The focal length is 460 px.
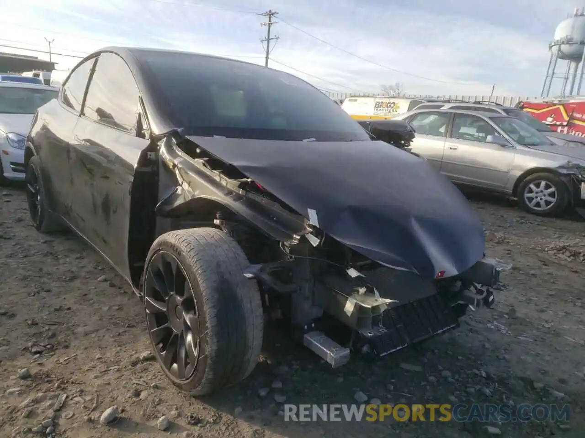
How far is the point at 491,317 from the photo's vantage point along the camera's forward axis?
3.37 metres

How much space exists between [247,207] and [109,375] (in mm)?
1198

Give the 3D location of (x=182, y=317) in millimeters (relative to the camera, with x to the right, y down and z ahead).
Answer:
(-526, 474, 2197)

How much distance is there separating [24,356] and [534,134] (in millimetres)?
8003

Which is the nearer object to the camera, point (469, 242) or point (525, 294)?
point (469, 242)

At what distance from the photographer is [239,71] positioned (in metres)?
3.34

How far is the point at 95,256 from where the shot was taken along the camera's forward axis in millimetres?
3998

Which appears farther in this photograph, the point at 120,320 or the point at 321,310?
the point at 120,320

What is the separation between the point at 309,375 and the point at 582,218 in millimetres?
6173

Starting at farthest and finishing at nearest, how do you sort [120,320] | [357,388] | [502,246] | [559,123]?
[559,123] → [502,246] → [120,320] → [357,388]

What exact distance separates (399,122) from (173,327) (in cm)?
267

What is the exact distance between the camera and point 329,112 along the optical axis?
3.40 meters

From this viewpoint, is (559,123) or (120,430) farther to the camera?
(559,123)

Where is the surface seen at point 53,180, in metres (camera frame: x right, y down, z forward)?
(-1.97, -0.32, 3.78)

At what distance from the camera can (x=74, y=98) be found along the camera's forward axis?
3.74 metres

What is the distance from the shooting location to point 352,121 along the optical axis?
351 centimetres

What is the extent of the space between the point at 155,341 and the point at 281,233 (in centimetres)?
100

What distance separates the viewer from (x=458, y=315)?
267 cm

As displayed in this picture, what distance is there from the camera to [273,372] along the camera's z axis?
8.21 feet

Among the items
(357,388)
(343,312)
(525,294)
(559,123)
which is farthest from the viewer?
(559,123)

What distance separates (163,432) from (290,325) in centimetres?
73

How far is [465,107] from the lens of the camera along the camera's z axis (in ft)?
35.1

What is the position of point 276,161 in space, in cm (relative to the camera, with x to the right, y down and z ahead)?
(-8, -29, 227)
